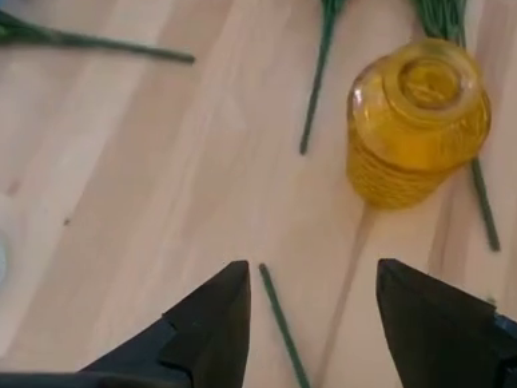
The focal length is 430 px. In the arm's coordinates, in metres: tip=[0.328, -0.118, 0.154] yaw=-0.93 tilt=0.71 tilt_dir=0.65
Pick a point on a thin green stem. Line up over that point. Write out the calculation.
Thin green stem: at (291, 352)
Going straight down, the gripper lands at: (292, 334)
Error right in the image ≈ -0.001 m
Error up in the image ≈ -0.011 m
Image right, in the arm's axes = (cos(yaw), sin(yaw)) = (cos(-0.93), sin(-0.93)) = (0.598, -0.802)
Image up, in the arm's axes = (-sin(yaw), cos(yaw)) = (0.802, 0.598)
Move = error right × image right + error up × image up = -0.001 × (0.598, -0.802) + (-0.011) × (0.802, 0.598) = (-0.009, -0.006) m
Target = tip + move = (0.328, -0.118) + (-0.009, -0.006) = (0.319, -0.124) m
Length of the move = √((-0.009)² + (-0.006)²) = 0.011 m
Already lined up (within 0.02 m)? 0.011 < 0.02, so yes
